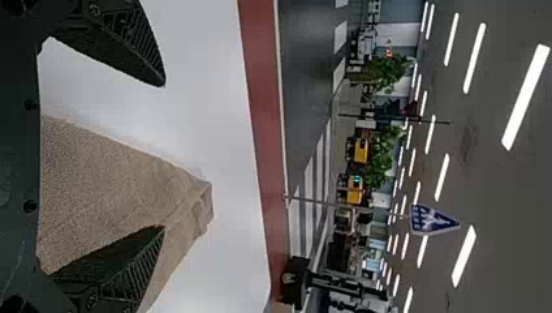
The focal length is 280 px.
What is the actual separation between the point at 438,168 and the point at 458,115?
170.2 cm

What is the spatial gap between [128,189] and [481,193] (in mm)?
5192

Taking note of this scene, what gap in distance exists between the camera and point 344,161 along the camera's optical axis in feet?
32.476

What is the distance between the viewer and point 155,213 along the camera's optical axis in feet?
0.975

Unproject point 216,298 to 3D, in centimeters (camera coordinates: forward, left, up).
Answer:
(51.4, 10.9, -26.1)

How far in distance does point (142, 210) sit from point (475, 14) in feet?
23.882

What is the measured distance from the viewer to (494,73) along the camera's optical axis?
14.169 feet

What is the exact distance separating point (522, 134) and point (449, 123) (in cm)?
331.4

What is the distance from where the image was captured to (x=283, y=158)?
142.51 inches

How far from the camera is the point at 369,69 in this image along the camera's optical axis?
8645 mm

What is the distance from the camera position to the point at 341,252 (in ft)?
28.277

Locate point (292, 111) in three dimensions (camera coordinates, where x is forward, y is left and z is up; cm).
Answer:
(377.3, -21.6, 58.4)

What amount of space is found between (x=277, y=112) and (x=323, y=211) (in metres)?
4.602

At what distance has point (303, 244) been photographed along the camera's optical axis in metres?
5.441

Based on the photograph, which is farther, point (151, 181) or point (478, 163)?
point (478, 163)

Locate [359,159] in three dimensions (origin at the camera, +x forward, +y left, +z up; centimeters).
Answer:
(968.8, -288.1, -15.4)

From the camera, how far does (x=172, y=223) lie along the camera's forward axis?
1.023 feet

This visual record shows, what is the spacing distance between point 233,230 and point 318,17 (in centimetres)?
470.5

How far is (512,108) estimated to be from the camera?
11.884ft

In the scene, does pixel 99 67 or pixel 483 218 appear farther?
pixel 483 218

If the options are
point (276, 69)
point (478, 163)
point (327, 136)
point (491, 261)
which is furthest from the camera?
point (327, 136)

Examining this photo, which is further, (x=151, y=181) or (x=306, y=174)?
(x=306, y=174)

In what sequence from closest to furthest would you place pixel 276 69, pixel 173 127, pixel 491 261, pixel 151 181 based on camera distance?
pixel 151 181
pixel 173 127
pixel 276 69
pixel 491 261
